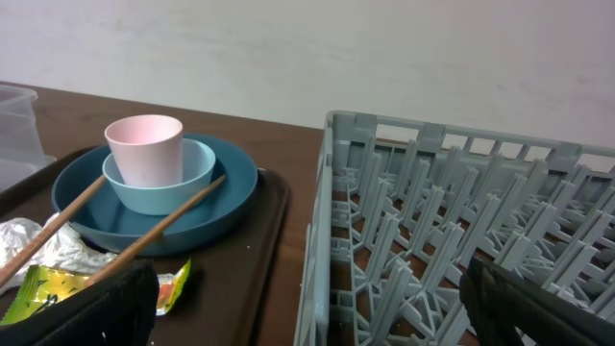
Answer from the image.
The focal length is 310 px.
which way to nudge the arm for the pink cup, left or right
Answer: Left
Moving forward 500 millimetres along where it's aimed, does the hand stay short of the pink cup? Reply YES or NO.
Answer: NO
